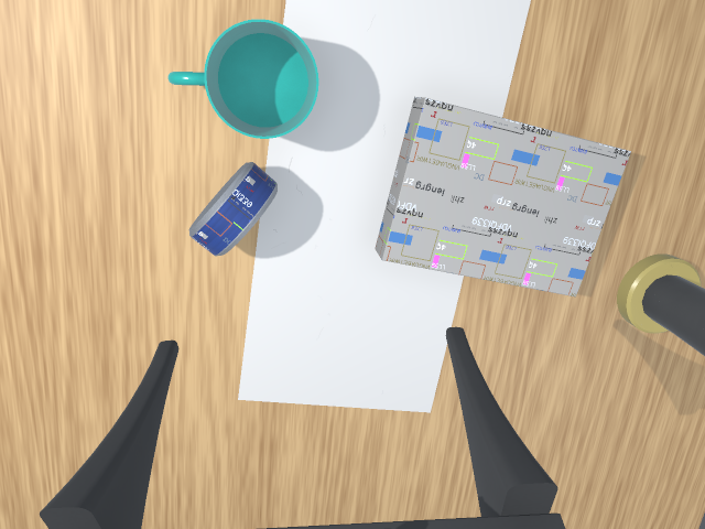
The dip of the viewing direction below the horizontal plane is 70°.
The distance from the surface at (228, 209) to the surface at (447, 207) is 0.203 m.
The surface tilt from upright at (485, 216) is 90°.
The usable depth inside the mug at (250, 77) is 0.075 m.
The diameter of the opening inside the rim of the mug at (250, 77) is 0.082 m.
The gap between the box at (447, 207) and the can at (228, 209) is 0.110 m.
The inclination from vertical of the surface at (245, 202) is 64°.
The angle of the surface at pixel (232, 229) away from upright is 83°.
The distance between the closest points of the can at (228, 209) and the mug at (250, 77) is 0.025 m.
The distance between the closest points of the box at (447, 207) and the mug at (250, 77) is 0.096 m.
